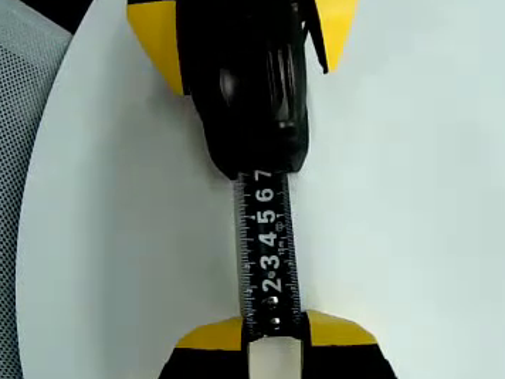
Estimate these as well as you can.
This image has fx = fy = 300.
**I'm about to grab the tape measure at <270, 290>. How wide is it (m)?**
Probably around 0.023 meters.

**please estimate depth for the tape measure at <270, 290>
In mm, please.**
Depth: 117 millimeters.

